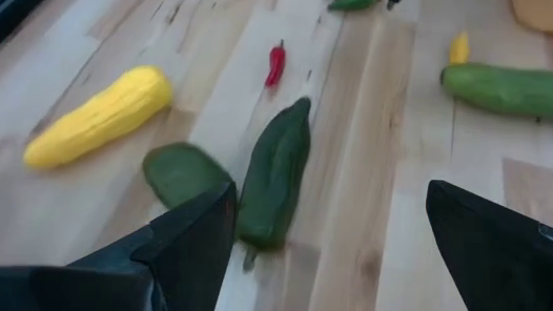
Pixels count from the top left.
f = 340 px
Prompt: If the yellow squash at pixel <99, 116> were stacked directly on top of the dark green vegetable at pixel <278, 171>, which way would the yellow squash at pixel <99, 116> have to shift sideways in the image: right or left? Format: JSON
Response: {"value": "right"}

Prompt: To have a horizontal scan of the image reach the yellow squash at pixel <99, 116> before the dark green vegetable at pixel <278, 171>, should it begin at the right or left edge? Format: JSON
Response: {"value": "left"}

